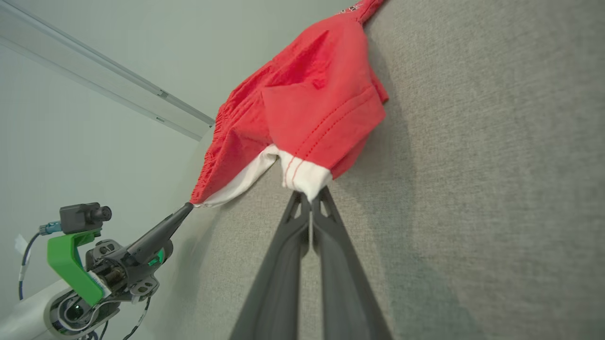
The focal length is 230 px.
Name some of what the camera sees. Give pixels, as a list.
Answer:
- garment [307,99]

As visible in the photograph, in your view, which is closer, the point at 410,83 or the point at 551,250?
the point at 551,250

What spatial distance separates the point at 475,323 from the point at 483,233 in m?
0.034

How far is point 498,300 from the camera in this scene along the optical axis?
8.0cm

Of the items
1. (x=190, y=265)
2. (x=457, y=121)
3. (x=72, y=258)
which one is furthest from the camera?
(x=190, y=265)

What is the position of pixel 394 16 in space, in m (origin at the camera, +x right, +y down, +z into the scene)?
(0.073, -0.118, 0.178)

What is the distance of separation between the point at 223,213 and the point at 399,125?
24.3 centimetres

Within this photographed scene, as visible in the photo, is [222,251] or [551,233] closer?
[551,233]

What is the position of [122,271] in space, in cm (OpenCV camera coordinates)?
(-21.2, 12.3, 26.9)

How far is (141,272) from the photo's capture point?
28.5 centimetres

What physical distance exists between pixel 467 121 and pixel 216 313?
26.8 centimetres

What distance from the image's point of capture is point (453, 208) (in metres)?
0.101

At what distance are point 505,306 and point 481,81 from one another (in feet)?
0.321

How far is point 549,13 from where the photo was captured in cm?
9.6

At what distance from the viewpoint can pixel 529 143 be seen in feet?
0.288

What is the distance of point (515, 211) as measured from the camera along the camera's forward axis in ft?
0.278

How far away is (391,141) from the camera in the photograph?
13.7 centimetres

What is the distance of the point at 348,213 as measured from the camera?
0.143m
